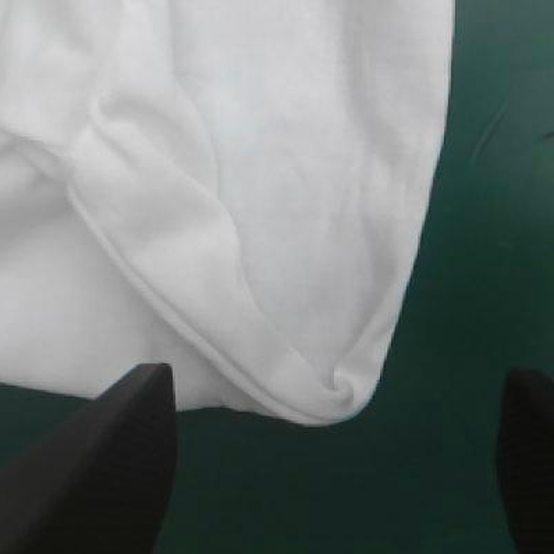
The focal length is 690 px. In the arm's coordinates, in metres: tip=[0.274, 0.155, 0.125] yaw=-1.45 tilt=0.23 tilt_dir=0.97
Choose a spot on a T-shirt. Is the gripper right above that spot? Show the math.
T-shirt: pixel (234, 114)
Spot straight below the gripper: (364, 339)
Gap right in the picture ≈ -0.030 m
Gap up in the picture ≈ 0.051 m
Picture right, in the arm's axes = (cos(yaw), sin(yaw)) = (cos(-1.45), sin(-1.45)) = (0.121, -0.993)
Picture up, in the arm's axes = (-sin(yaw), cos(yaw)) = (0.993, 0.121)
Move = gap right · picture right + gap up · picture up = -0.030 · (0.121, -0.993) + 0.051 · (0.993, 0.121) = (0.047, 0.036) m
New position = tip + move = (0.274, 0.155) + (0.047, 0.036) = (0.321, 0.191) m
Length of the move = √(0.047² + 0.036²) = 0.059 m
Lined up (within 0.02 m)? 0.059 ≥ 0.02, so no
